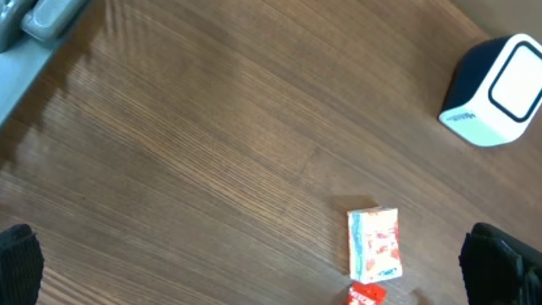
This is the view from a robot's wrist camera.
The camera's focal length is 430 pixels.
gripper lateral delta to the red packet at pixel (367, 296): 0.120 metres right
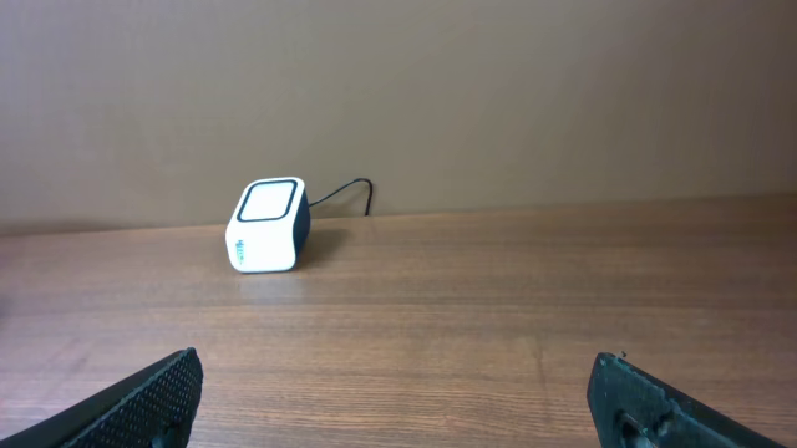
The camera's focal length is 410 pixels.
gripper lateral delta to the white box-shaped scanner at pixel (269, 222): 0.159 metres left
